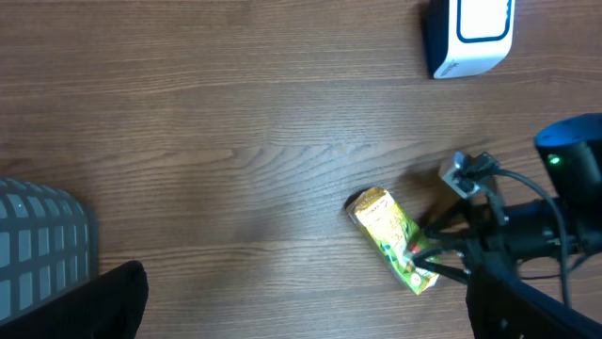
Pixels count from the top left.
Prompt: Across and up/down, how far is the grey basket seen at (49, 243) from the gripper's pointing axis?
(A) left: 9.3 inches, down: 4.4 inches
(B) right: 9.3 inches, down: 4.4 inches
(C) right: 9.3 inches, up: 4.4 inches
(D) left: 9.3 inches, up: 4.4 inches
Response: A

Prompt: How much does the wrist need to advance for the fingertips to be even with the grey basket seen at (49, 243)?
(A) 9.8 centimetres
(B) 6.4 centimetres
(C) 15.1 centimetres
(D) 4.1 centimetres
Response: C

